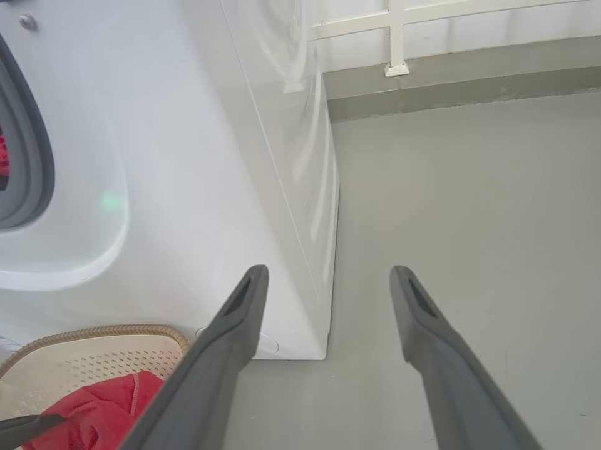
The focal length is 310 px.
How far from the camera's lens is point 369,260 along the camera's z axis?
49.1 centimetres

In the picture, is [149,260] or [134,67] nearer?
[134,67]

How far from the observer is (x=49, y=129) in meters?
0.210

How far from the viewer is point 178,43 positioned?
14.2 centimetres

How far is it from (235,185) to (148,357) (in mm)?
314

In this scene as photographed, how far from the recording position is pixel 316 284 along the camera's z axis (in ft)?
1.145

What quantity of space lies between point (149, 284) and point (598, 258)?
0.567 metres

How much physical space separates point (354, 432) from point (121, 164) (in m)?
0.346

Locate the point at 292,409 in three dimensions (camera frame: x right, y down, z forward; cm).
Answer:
(-1.0, 22.2, 36.7)

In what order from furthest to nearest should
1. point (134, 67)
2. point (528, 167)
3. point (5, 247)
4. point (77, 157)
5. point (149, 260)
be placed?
point (528, 167) > point (5, 247) > point (149, 260) > point (77, 157) > point (134, 67)

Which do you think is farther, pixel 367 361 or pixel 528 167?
pixel 528 167

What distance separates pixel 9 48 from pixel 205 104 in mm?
123

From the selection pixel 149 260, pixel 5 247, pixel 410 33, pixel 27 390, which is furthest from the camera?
pixel 410 33

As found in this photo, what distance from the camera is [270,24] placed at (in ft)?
0.763

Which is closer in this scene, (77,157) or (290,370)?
(77,157)

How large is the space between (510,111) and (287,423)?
0.796 metres

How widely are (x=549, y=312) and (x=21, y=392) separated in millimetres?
667

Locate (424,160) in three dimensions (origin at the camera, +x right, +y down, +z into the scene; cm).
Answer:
(26.2, -13.6, 63.7)

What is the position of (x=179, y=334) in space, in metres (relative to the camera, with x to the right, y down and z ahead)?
(-0.133, 0.122, 0.346)

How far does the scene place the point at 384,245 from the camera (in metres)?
0.505

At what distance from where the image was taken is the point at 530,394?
31.1 cm

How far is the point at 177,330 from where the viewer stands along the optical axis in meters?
0.352

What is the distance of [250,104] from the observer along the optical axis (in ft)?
0.639
